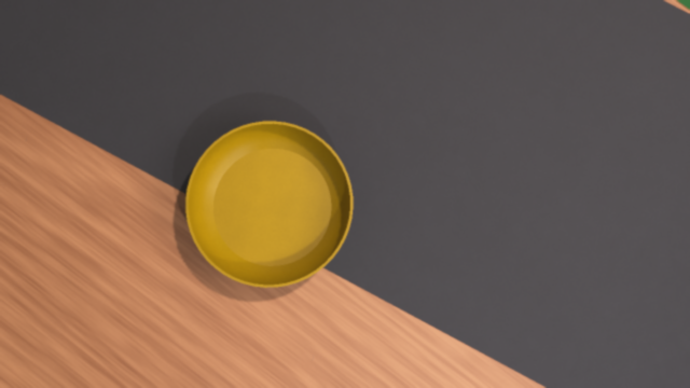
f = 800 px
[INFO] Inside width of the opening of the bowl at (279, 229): 88 millimetres
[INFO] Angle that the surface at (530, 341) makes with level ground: 0°
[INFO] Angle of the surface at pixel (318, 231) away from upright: 89°
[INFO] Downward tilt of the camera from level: 84°
